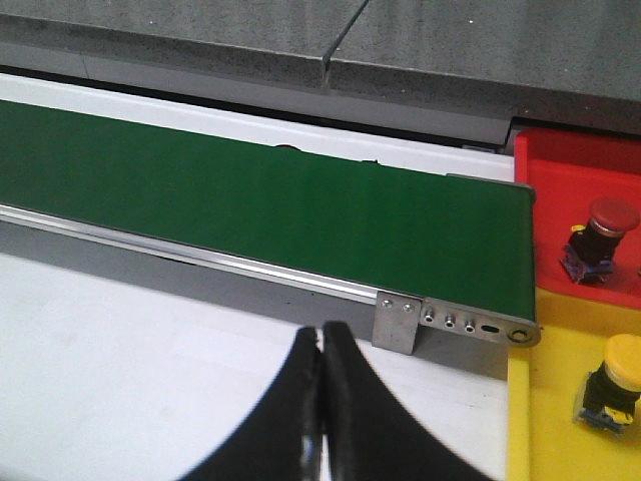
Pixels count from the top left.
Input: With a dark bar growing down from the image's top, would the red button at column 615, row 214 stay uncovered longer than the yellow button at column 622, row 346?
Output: no
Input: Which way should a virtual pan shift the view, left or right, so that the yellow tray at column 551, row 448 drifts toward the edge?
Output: left
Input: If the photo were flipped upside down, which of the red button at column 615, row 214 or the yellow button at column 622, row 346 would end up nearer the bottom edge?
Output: the red button
